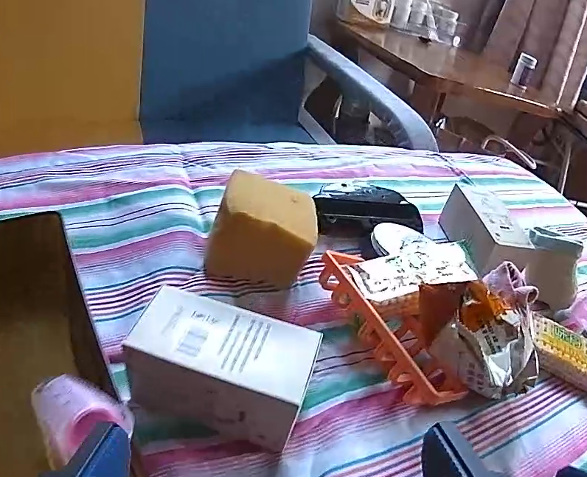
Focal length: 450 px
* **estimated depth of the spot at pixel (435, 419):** 256 millimetres
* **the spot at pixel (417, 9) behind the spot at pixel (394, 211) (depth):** 853 millimetres
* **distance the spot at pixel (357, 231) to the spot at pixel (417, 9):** 1170 millimetres
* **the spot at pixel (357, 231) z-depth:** 394 millimetres
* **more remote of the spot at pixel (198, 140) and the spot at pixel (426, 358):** The spot at pixel (198, 140)
